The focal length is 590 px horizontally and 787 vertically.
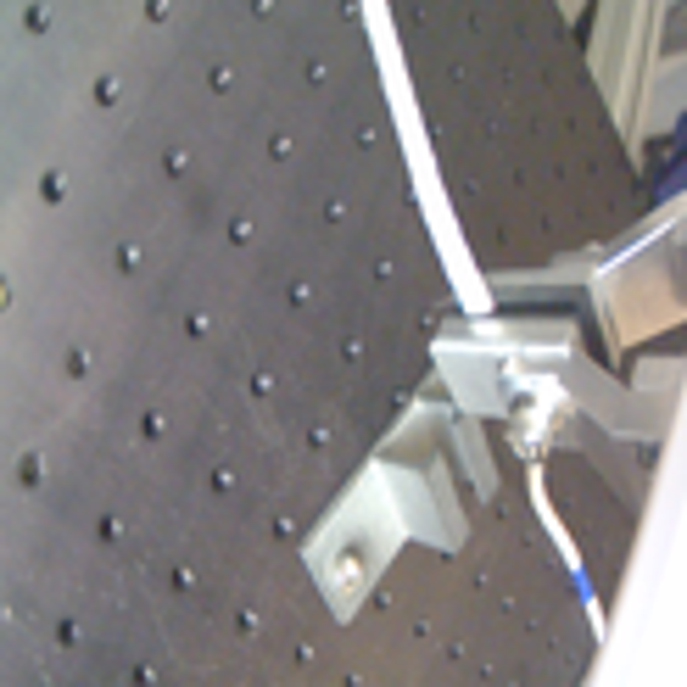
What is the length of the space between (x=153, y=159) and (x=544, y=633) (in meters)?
0.241

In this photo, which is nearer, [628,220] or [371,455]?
[371,455]

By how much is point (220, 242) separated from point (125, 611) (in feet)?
0.269

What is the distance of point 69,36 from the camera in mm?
135

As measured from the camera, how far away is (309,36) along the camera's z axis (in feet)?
0.593

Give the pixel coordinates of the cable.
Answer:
(427, 181)

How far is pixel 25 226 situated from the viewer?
13.1 cm

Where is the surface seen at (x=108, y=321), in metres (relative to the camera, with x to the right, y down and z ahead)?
(-0.061, -0.004, 0.144)

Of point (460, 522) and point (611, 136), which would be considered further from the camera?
point (611, 136)

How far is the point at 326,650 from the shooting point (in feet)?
0.616

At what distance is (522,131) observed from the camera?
9.84 inches

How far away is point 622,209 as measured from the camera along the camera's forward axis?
311 mm

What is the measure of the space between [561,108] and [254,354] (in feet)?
0.626

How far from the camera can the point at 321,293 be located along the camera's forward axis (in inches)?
7.28

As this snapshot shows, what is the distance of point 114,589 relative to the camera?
0.145 m

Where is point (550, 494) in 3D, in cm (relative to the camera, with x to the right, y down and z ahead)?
(9.9, 5.4, 26.6)

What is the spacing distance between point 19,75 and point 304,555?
13.3 centimetres
